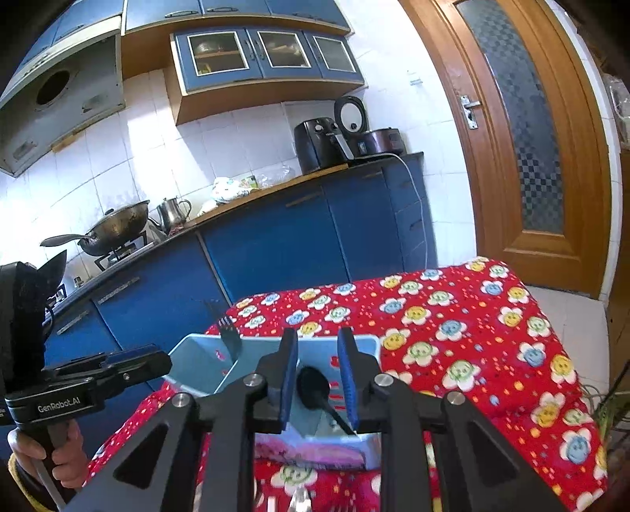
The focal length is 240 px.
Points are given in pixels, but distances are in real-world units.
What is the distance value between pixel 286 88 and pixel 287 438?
137.7cm

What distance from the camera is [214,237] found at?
0.651 meters

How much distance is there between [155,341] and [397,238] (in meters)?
1.121

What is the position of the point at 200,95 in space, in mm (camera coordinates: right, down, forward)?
(-483, -742, 719)

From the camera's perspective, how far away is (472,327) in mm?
247

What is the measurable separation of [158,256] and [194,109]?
769 millimetres

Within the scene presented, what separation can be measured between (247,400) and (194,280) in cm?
65.6

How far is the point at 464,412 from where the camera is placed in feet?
0.184

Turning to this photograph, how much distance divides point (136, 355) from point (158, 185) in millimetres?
1099

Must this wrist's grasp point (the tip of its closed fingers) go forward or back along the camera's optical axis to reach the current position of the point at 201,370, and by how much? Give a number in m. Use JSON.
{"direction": "forward", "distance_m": 0.090}

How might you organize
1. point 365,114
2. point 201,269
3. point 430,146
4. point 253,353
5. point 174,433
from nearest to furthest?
point 174,433
point 253,353
point 201,269
point 430,146
point 365,114

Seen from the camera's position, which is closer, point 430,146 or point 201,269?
point 201,269

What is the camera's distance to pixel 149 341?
22.26 inches

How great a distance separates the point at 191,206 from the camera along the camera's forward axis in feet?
3.373

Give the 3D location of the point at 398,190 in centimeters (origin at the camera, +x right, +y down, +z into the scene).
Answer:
(41.7, -41.8, 112.1)

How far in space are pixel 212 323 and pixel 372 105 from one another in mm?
1511

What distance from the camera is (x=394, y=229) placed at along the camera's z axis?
3.743 feet

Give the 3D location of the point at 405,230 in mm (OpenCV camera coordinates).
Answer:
(472, -226, 1199)

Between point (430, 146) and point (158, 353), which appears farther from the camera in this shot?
point (430, 146)

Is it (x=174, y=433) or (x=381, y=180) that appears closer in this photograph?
(x=174, y=433)

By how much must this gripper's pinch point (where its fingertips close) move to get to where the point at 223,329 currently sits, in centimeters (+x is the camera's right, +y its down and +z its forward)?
(-8.0, 1.2, 6.5)

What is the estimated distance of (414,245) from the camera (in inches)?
50.20

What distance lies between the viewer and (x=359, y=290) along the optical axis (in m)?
0.421

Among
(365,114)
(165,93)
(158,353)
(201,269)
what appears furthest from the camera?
(365,114)

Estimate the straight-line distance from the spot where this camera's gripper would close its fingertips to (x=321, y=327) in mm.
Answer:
236

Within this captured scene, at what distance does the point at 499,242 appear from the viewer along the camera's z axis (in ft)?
3.397

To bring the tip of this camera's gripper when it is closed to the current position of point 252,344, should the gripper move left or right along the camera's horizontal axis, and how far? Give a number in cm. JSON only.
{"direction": "left", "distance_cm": 5.5}
